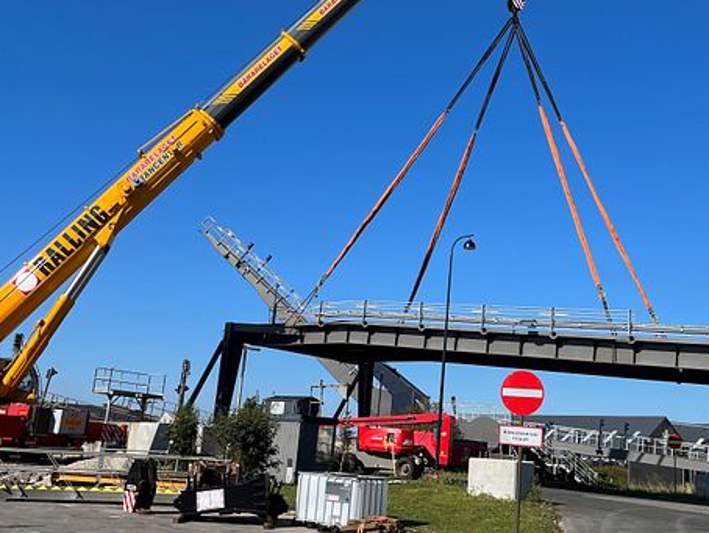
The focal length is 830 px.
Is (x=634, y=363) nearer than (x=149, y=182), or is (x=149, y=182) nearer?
(x=149, y=182)

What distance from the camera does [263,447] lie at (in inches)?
1126

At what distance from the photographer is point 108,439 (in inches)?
1502

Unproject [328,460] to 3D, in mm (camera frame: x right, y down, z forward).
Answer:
(-1200, 9519, 41788)

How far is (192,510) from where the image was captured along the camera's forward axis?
2023 centimetres

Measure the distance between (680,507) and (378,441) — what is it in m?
14.4

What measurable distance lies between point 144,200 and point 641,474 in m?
39.1

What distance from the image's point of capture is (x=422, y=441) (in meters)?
40.8

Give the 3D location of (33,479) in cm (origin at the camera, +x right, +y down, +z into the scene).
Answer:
(-888, 588, 2437)

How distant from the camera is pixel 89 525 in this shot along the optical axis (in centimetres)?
1851

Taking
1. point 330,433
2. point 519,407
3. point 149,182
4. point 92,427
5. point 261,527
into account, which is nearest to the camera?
point 519,407

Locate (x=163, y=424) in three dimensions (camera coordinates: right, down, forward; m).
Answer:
(-7.36, 6.09, 33.39)

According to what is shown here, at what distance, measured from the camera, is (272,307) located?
49.3 meters

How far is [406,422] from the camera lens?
41250 millimetres

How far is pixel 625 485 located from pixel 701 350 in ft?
58.1

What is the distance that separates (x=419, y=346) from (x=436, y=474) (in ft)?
21.9

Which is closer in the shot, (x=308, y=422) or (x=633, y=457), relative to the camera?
(x=308, y=422)

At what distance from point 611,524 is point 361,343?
19.9m

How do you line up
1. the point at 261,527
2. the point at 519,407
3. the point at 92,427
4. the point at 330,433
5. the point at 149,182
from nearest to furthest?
the point at 519,407 < the point at 261,527 < the point at 149,182 < the point at 92,427 < the point at 330,433

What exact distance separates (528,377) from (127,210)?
14.9 meters

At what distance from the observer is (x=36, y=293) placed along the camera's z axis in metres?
24.0

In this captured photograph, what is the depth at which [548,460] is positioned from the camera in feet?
157

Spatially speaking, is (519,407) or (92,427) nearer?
(519,407)
